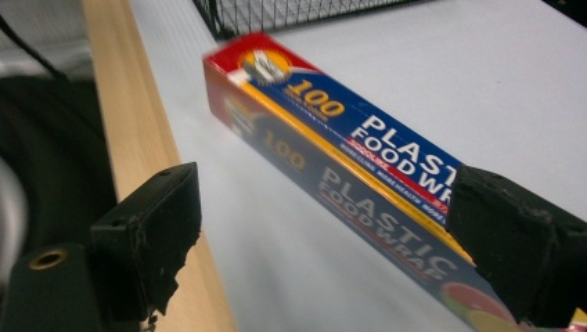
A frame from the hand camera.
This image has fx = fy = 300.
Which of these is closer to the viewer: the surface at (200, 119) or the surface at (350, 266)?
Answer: the surface at (350, 266)
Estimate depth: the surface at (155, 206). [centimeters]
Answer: 7.0 cm
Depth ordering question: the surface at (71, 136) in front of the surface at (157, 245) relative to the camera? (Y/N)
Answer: N
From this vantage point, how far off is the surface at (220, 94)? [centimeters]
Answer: 20.9 cm
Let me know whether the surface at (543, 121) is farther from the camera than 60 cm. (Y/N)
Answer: N
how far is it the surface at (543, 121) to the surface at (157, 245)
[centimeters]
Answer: 33.8 cm
